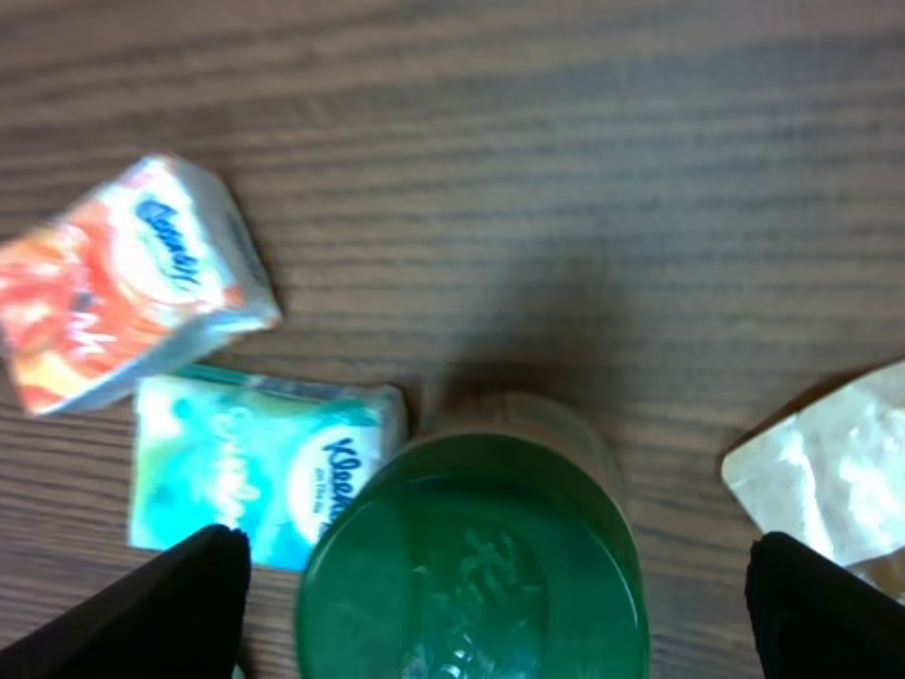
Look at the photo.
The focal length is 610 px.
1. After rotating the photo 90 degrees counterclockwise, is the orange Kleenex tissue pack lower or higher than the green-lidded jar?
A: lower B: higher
A: lower
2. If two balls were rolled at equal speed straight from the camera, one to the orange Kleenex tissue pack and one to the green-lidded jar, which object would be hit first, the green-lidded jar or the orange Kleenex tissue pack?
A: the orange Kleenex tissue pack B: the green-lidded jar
B: the green-lidded jar
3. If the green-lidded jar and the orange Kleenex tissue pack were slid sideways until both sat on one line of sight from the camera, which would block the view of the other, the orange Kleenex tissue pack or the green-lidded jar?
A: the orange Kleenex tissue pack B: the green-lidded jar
B: the green-lidded jar
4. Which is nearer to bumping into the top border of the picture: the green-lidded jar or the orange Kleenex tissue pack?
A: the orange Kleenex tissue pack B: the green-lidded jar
A: the orange Kleenex tissue pack
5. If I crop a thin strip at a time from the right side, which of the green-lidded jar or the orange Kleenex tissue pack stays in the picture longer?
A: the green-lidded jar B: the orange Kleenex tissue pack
B: the orange Kleenex tissue pack
